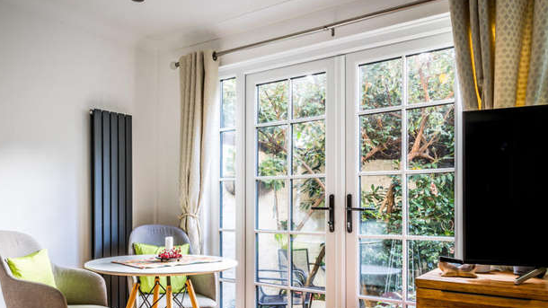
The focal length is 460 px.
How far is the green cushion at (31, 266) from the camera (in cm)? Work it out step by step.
Opposite edges: (8, 267), (52, 267)
Physical size ≈ 25.1 cm
Apparent size = 52 - 8 = 44 px
Distance = focal length · physical size / apparent size = 460 · 25.1 / 44 = 262.4 cm
